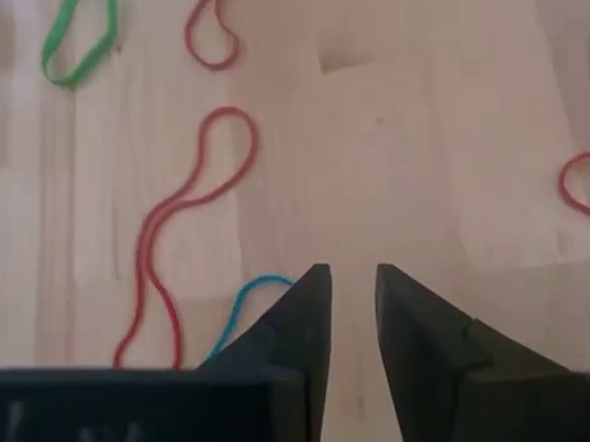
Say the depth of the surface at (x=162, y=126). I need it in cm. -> About 21.8 cm.
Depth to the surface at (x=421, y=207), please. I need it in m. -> About 0.172 m.
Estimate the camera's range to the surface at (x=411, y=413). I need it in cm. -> About 8.2 cm.
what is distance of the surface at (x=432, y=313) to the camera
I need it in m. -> About 0.078 m.
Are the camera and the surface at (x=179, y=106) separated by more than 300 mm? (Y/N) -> N.
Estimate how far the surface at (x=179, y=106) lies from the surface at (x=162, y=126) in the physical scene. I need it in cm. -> About 1.3 cm.
